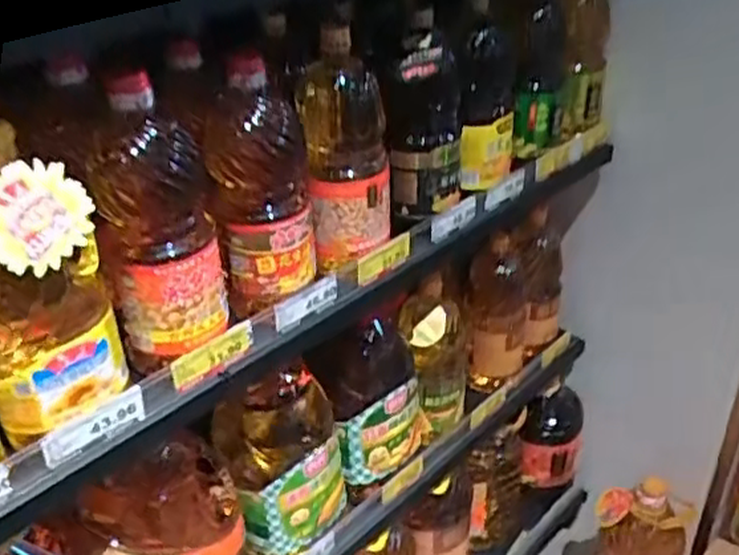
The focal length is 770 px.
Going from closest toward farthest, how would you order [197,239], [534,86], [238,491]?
[197,239] < [238,491] < [534,86]

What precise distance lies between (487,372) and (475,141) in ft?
1.562

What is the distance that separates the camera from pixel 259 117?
744 mm

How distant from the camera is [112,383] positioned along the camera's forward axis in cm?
70.3

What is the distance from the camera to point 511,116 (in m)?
1.071

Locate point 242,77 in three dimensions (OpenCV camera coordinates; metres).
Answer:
(-0.121, -0.189, 0.731)

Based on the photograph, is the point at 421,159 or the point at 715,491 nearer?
the point at 421,159

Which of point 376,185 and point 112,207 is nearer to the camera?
point 112,207

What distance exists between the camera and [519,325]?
132.9cm

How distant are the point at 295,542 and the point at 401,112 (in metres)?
0.577

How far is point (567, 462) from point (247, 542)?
77.9cm

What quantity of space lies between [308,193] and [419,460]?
52.2 centimetres

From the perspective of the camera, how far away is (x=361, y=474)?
1.118 meters

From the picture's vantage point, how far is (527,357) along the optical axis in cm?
138.3

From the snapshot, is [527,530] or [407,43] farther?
[527,530]

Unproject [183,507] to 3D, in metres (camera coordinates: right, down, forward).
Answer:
(-0.217, 0.269, 0.901)

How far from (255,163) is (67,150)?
0.575 ft

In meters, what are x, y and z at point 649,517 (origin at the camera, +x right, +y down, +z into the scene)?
(0.497, 0.425, 1.371)

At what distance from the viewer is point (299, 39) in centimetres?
87.1

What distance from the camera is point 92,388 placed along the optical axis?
0.682 m

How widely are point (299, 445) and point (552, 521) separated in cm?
76.7

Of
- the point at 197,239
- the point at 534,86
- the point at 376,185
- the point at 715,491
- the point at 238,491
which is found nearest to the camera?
the point at 197,239

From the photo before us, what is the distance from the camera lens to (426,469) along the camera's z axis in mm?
1231
